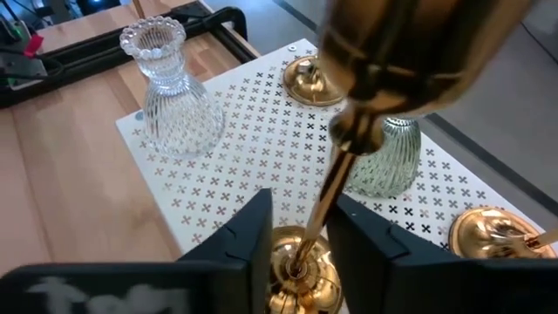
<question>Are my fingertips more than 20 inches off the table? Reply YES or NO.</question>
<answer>NO</answer>
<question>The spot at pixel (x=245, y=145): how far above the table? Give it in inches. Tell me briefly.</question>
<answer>Its height is 5.4 inches.</answer>
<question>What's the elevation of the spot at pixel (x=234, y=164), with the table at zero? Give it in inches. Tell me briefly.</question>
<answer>It's 5.4 inches up.</answer>
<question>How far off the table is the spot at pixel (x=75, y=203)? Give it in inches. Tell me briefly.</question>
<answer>It's 0.0 inches up.</answer>
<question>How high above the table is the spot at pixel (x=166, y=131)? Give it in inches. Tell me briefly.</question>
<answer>It's 6.1 inches up.</answer>
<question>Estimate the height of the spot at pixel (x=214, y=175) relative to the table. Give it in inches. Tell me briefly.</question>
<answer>Its height is 5.4 inches.</answer>
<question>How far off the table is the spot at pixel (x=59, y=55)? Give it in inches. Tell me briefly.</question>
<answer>Its height is 0.8 inches.</answer>
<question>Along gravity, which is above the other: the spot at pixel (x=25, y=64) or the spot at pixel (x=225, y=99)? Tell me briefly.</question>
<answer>The spot at pixel (x=225, y=99) is higher.</answer>
